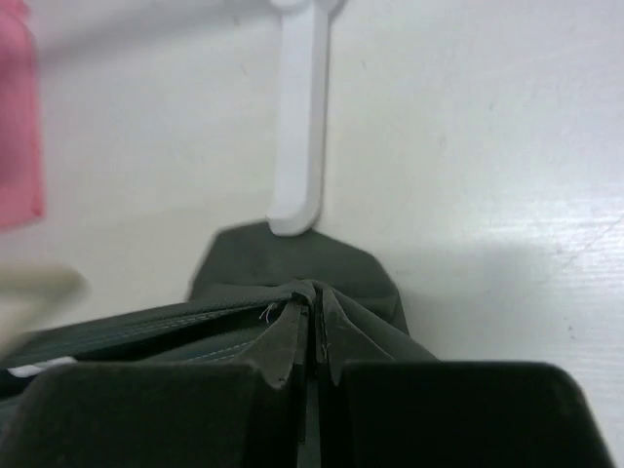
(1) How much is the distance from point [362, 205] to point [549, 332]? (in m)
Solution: Just about 0.134 m.
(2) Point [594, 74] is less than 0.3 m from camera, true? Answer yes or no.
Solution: Yes.
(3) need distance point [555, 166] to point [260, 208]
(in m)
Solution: roughly 0.199 m
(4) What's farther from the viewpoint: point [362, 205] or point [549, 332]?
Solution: The more distant is point [362, 205].
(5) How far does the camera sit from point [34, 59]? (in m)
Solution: Somewhere near 0.467 m.
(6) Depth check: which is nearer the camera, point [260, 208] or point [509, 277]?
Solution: Point [509, 277] is closest.
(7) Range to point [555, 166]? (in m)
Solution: Depth: 0.212 m.
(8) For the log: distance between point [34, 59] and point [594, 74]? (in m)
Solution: Looks like 0.577 m.
